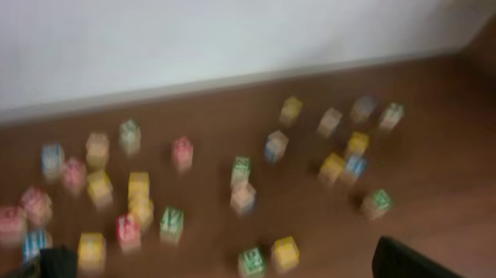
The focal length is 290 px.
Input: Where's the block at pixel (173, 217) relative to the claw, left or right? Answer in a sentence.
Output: To grasp the block at pixel (173, 217), the jaws have to slide left.
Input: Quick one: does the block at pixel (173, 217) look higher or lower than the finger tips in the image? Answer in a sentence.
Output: In the image, the block at pixel (173, 217) appears higher than the finger tips.
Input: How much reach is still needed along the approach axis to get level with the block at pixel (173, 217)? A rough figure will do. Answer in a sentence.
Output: The forward distance from the fingertips along the approach axis to the block at pixel (173, 217) is 12 in.
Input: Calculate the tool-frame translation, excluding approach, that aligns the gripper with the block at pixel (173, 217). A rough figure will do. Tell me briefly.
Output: It's 3 in to the left and 9 in down.
